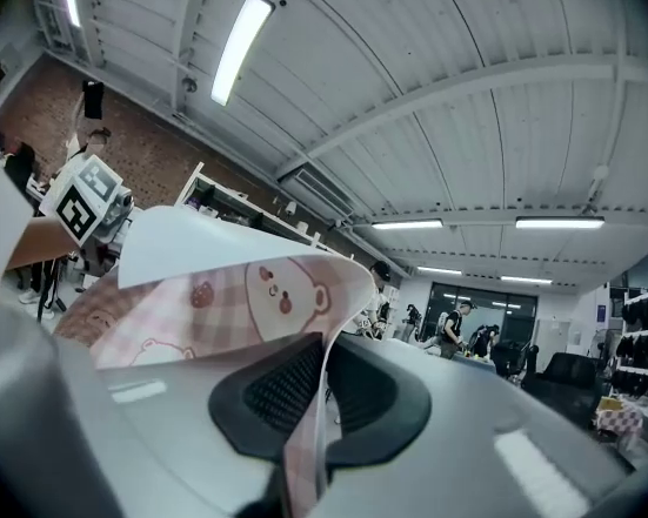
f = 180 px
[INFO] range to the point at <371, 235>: 184 in
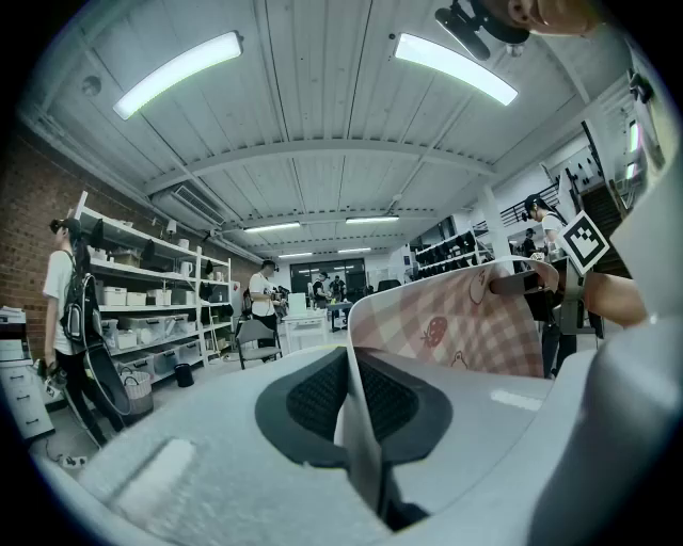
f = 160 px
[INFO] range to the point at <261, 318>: 87 in
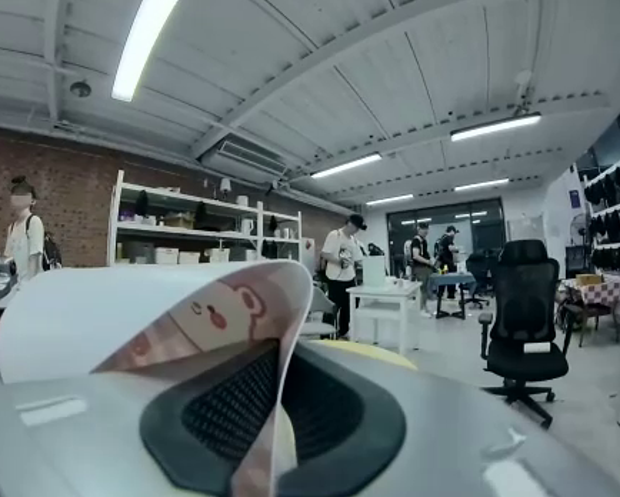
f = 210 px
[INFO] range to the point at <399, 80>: 73 in
